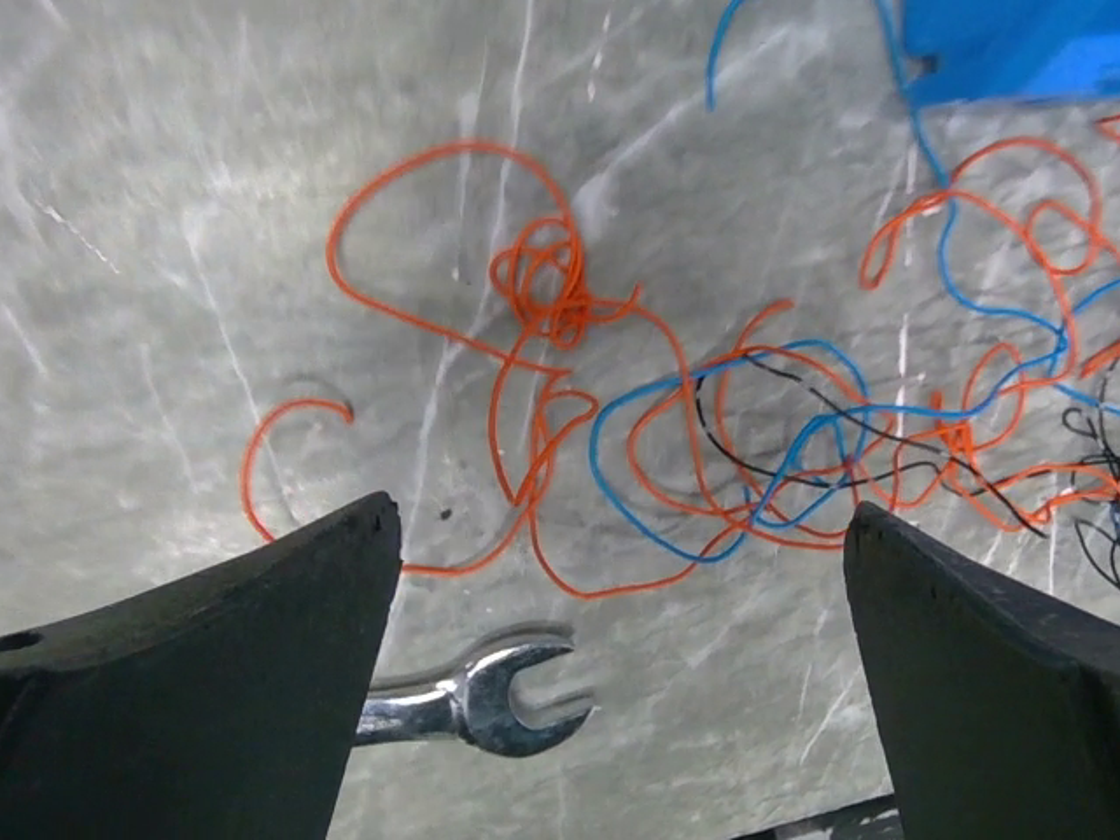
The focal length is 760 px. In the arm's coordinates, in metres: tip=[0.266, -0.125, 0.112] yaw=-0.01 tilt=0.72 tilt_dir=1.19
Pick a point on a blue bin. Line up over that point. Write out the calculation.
Blue bin: at (996, 48)
Going straight down, the gripper lands at: (537, 409)
Offset right in the picture ~ 0.110 m
Offset up in the picture ~ 0.103 m
Picture right, in the arm's axes = (cos(yaw), sin(yaw)) = (cos(-0.01), sin(-0.01)) = (1.000, -0.010)
Picture up, in the arm's axes = (-sin(yaw), cos(yaw)) = (0.010, 1.000)
Move = offset right * picture right + offset up * picture up = 0.110 * (1.000, -0.010) + 0.103 * (0.010, 1.000) = (0.111, 0.102) m
Target = tip + move = (0.266, -0.125) + (0.111, 0.102) = (0.377, -0.023) m
Distance to move = sqrt(0.111**2 + 0.102**2) = 0.151 m
Already lined up (within 0.02 m)? 0.151 >= 0.02, so no
